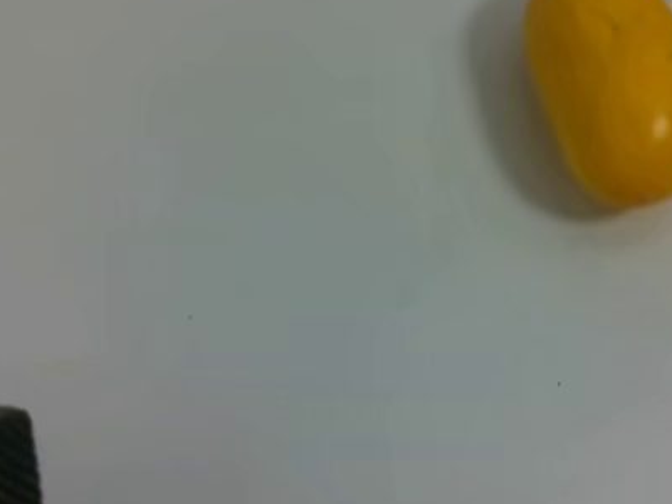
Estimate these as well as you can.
| L/R of the mango w.r.t. gripper | right |
| remaining stroke from fingertips to the mango | 0.25 meters |
